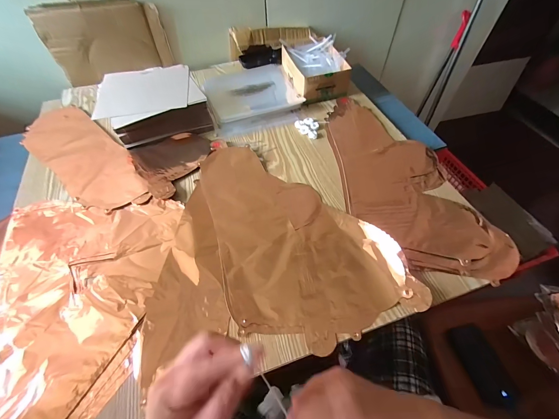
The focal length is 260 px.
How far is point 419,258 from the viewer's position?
16.26 inches

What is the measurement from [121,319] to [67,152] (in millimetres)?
423

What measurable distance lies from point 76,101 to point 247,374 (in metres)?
0.833

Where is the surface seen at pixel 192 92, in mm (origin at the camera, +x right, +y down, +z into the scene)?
(-195, -262, 580)

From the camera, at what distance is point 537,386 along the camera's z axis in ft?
1.824

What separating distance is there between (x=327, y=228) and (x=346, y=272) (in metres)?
0.083

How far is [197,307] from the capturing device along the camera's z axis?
377 millimetres

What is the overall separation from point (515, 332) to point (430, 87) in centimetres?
98.7

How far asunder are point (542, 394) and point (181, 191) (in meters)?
0.853

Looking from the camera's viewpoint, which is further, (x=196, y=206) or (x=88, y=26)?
(x=88, y=26)

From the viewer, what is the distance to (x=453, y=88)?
134.4 cm

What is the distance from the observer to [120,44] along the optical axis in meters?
0.694

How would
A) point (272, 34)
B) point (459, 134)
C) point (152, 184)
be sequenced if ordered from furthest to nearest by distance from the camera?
point (459, 134) > point (272, 34) > point (152, 184)

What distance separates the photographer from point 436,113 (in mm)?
1432

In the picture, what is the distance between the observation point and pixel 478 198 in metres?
0.835

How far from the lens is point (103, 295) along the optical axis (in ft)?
1.275

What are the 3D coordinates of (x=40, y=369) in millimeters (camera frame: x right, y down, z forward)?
(-308, 207, 336)

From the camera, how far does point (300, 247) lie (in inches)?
16.92

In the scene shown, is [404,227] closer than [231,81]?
Yes

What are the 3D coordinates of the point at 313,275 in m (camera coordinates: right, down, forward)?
(0.053, 0.102, 0.402)

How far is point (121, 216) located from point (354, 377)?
1.470ft

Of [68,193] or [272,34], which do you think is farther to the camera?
[272,34]

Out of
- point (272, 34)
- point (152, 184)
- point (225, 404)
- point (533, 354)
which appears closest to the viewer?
point (225, 404)
